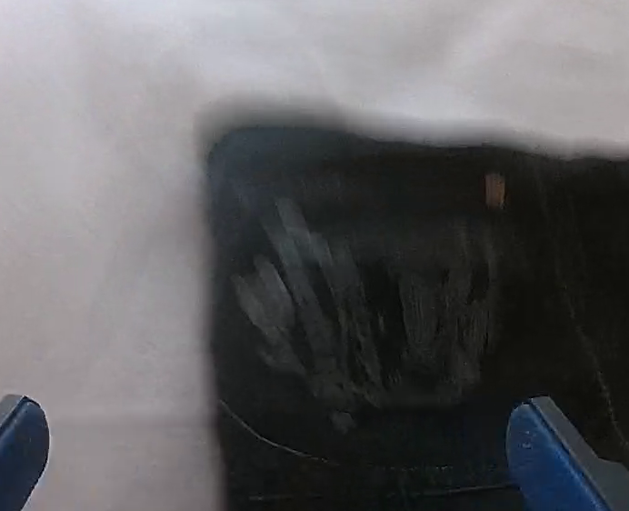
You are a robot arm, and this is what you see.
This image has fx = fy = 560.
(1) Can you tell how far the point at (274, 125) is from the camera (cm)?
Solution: 33.6
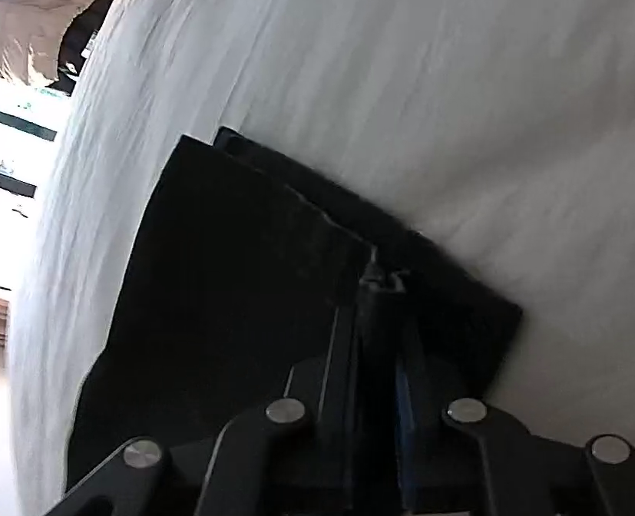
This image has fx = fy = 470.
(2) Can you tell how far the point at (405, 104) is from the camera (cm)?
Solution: 15.4
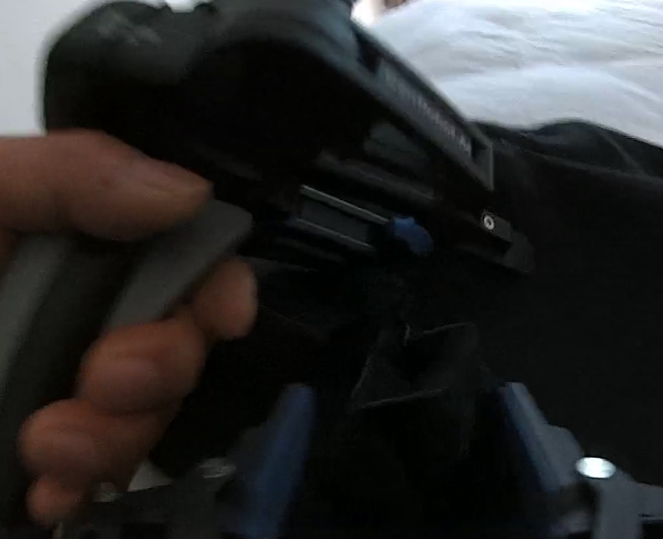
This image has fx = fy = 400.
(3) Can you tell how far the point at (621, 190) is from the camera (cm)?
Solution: 14.1
